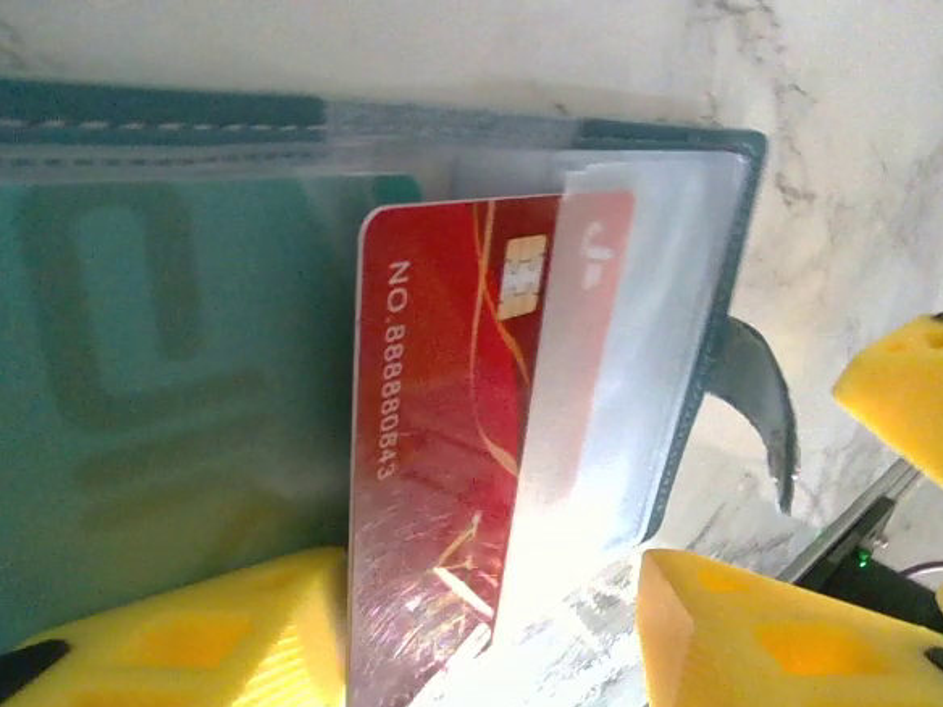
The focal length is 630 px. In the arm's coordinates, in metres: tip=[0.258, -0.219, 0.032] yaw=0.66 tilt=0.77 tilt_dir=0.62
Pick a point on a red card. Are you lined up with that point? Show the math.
Red card: at (452, 275)
Spot straight below the gripper: (455, 548)
Gap right in the picture ≈ 0.001 m
Gap up in the picture ≈ 0.046 m
Picture right, in the arm's axes = (cos(yaw), sin(yaw)) = (cos(0.66), sin(0.66)) = (0.790, 0.613)
Picture up, in the arm's axes = (-sin(yaw), cos(yaw)) = (-0.613, 0.790)
Move = gap right · picture right + gap up · picture up = 0.001 · (0.790, 0.613) + 0.046 · (-0.613, 0.790) = (-0.027, 0.037) m
New position = tip + move = (0.258, -0.219) + (-0.027, 0.037) = (0.231, -0.182) m
Length of the move = √((-0.027)² + 0.037²) = 0.046 m
Lined up (within 0.02 m)? 0.046 ≥ 0.02, so no
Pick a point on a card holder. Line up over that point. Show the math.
Card holder: at (165, 234)
Spot straight below the gripper: (455, 548)
Gap right in the picture ≈ -0.027 m
Gap up in the picture ≈ 0.054 m
Picture right, in the arm's axes = (cos(yaw), sin(yaw)) = (cos(0.66), sin(0.66)) = (0.790, 0.613)
Picture up, in the arm's axes = (-sin(yaw), cos(yaw)) = (-0.613, 0.790)
Move = gap right · picture right + gap up · picture up = -0.027 · (0.790, 0.613) + 0.054 · (-0.613, 0.790) = (-0.054, 0.026) m
New position = tip + move = (0.258, -0.219) + (-0.054, 0.026) = (0.204, -0.193) m
Length of the move = √((-0.054)² + 0.026²) = 0.060 m
Lined up already (within 0.02 m)? 0.060 ≥ 0.02, so no
